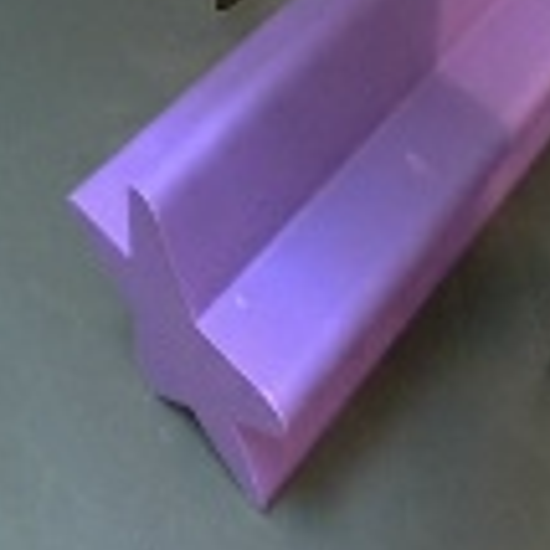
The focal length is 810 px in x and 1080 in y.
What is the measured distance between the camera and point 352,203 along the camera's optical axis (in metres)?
0.11

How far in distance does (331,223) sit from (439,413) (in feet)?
0.10

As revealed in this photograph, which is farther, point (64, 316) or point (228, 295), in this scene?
point (64, 316)

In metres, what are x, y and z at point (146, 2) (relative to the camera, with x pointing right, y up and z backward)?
(-0.029, 0.046, -0.185)

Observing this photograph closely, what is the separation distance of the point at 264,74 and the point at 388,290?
26 millimetres

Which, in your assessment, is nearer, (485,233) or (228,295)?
(228,295)

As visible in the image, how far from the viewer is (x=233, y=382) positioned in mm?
103

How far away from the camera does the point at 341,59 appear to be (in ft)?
0.36

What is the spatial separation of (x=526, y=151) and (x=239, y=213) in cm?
5.2

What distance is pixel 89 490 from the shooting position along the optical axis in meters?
0.12

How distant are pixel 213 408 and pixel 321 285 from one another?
2.1 cm

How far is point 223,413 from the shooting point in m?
0.11

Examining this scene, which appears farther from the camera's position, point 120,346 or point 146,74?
point 146,74

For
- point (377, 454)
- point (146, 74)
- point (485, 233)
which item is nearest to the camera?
point (377, 454)

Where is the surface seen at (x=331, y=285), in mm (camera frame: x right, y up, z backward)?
(8, -1, -105)

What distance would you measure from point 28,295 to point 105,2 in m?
0.06

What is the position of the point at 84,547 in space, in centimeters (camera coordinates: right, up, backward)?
(-2.7, -3.0, -12.0)

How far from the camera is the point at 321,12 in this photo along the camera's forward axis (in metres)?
0.11

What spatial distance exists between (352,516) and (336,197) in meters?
0.04

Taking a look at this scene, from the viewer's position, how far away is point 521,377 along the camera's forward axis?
0.13 meters

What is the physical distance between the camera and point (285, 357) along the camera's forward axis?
100 millimetres

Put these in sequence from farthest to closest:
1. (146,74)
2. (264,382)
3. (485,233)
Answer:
(146,74) > (485,233) > (264,382)

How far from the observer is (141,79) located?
0.17 metres
